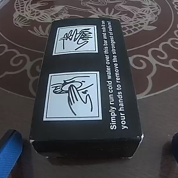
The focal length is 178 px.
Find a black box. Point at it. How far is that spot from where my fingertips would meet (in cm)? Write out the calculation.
Where the fingertips would meet: at (97, 130), depth ≈ 12.9 cm
Black box: at (86, 85), depth ≈ 10.0 cm
Forward = object depth - fingertip depth = 10.0 - 12.9 = -2.9 cm
Right of the fingertips ≈ -0.7 cm
Down from the fingertips ≈ -3.4 cm
Straight-line distance = √(forward² + right² + down²) = √((-2.9)² + (-0.7)² + (-3.4)²) = 4.5 cm
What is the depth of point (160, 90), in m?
0.14
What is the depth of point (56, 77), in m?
0.10
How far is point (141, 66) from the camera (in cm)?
15.6
